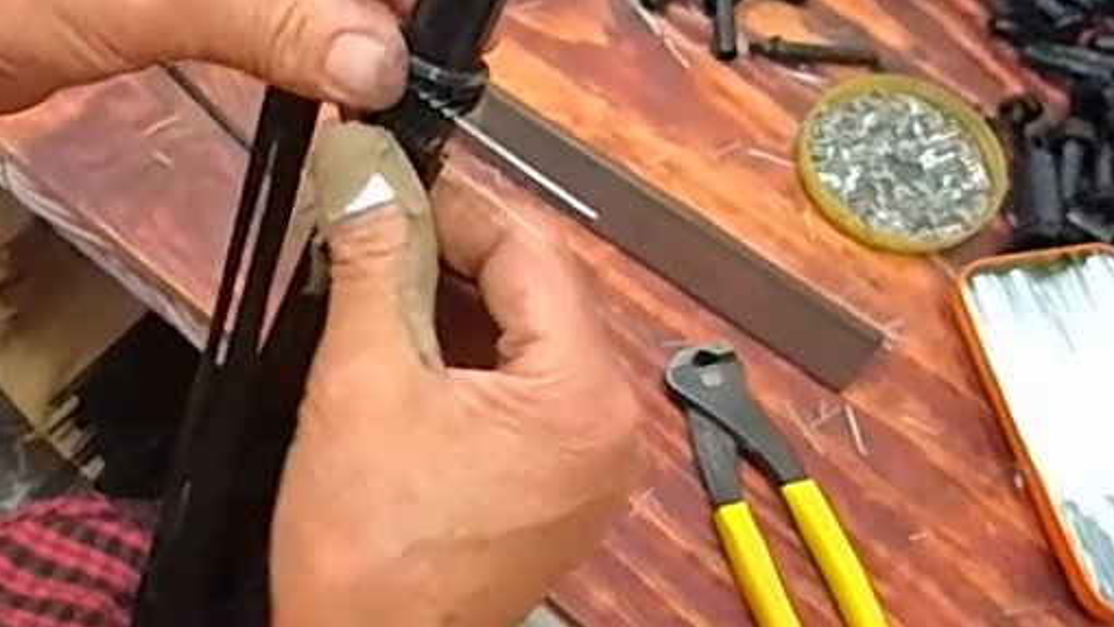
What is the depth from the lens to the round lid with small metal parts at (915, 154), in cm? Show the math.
Edge pixels: (795, 165), (1008, 165)
Physical span across the line of sight ≈ 9.1 cm
Apparent span = 1008 − 795 = 213 px
Focal length ≈ 1210 px
Depth = focal length × physical span / apparent span = 1210 × 9.1 / 213 = 51.7 cm
